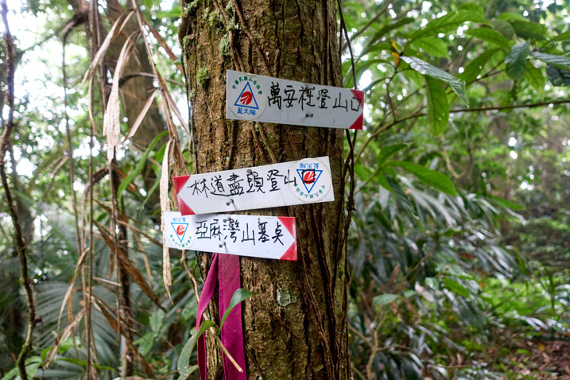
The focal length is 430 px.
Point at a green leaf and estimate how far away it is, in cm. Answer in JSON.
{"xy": [137, 168], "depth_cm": 78.7}
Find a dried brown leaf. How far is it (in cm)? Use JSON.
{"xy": [115, 102], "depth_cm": 68.3}
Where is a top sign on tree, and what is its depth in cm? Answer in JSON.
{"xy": [291, 102], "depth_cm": 53.7}
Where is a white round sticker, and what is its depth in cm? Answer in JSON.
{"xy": [246, 96], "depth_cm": 52.3}
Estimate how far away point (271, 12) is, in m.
0.538
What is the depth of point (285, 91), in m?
0.533
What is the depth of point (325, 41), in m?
0.569
